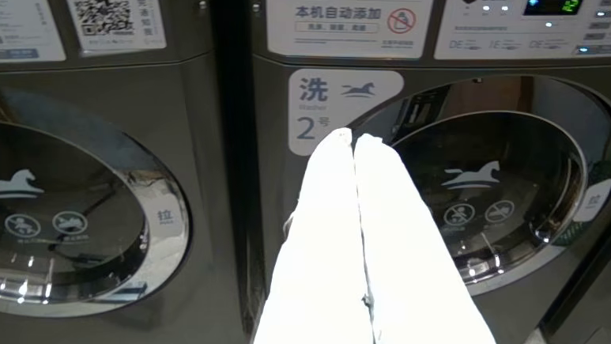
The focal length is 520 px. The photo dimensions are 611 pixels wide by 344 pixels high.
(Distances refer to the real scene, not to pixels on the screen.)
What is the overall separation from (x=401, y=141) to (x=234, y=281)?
491mm

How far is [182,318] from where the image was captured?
1.082 metres

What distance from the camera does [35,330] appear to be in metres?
1.057

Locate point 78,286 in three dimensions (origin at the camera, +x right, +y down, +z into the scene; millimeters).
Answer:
(-424, 213, 959)

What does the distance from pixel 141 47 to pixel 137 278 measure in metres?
0.487

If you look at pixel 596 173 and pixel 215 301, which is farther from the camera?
pixel 215 301

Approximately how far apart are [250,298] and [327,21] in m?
0.704

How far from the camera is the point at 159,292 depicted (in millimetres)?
1002

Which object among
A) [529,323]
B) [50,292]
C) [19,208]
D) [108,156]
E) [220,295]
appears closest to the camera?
[108,156]

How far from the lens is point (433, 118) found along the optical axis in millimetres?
735

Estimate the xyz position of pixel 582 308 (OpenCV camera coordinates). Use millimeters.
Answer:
(627, 308, 1160)

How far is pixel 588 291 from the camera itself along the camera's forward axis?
1.120 metres

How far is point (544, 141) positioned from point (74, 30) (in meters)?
0.675

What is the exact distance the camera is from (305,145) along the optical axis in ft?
2.417

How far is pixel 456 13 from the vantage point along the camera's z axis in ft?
2.011

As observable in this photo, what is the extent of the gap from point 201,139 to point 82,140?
0.540 ft

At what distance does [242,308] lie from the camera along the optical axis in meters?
1.130

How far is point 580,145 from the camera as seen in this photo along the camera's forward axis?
0.799 metres

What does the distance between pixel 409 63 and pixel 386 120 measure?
98 mm

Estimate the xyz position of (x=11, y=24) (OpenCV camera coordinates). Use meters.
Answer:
(-0.332, -0.166, 0.586)

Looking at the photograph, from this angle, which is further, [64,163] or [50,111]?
[64,163]

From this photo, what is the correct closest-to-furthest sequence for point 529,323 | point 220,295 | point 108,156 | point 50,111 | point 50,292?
point 50,111, point 108,156, point 50,292, point 220,295, point 529,323

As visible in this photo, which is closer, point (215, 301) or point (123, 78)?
point (123, 78)
